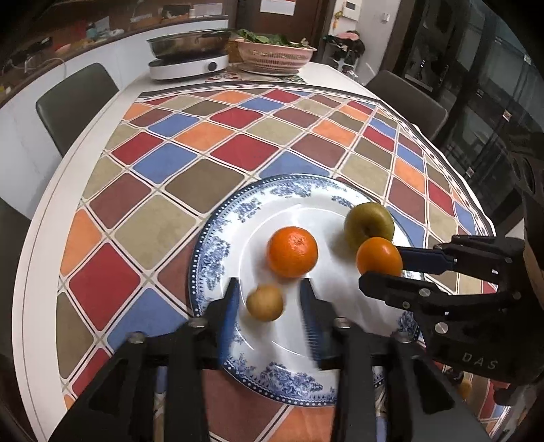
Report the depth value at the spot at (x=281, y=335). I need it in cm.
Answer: Close to 14.1cm.
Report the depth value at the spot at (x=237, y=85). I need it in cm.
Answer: Close to 41.2cm.
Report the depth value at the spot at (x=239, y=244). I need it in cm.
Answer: Close to 17.5cm.
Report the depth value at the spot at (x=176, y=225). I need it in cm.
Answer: Close to 18.6cm.
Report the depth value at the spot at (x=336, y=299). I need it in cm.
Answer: Close to 16.2cm.
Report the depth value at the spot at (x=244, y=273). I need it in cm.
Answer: Close to 16.3cm.
